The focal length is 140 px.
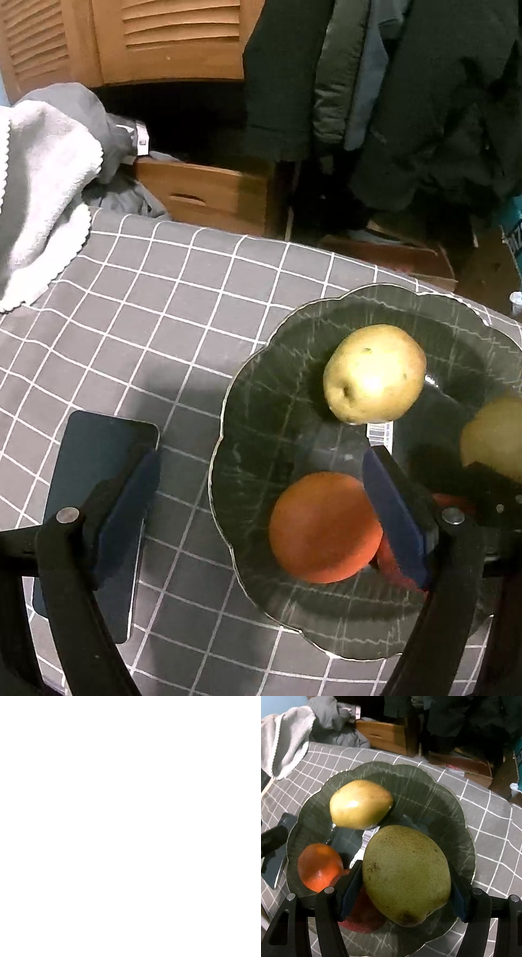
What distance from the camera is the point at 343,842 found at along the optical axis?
20.4 centimetres

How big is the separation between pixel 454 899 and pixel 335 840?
0.19 meters

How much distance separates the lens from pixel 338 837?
21.0cm

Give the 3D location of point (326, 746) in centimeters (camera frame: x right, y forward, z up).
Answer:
(-16.2, 27.5, 19.3)

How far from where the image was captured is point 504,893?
0.12 meters

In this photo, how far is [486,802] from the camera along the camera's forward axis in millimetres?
163

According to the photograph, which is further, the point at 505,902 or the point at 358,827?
the point at 358,827

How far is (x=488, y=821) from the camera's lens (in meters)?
0.16

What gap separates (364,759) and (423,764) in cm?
10.8

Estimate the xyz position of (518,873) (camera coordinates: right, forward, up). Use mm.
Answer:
(174, 125, -65)

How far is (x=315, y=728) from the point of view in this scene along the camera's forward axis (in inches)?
18.06

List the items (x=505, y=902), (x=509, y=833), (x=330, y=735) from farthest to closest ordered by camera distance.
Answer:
(x=330, y=735)
(x=509, y=833)
(x=505, y=902)

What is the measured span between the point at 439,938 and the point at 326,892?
137 mm

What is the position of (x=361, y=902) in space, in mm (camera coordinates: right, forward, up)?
(-30, 117, -72)

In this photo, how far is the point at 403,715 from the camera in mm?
356

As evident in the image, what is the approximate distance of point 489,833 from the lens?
5.94 inches

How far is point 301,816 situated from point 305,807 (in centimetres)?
1.6

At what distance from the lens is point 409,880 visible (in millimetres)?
75

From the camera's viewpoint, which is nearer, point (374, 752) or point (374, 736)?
point (374, 752)

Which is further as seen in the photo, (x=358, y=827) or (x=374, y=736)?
(x=374, y=736)

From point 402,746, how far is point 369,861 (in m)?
0.68

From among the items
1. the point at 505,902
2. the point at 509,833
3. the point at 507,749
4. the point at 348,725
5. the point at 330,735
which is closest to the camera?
the point at 505,902
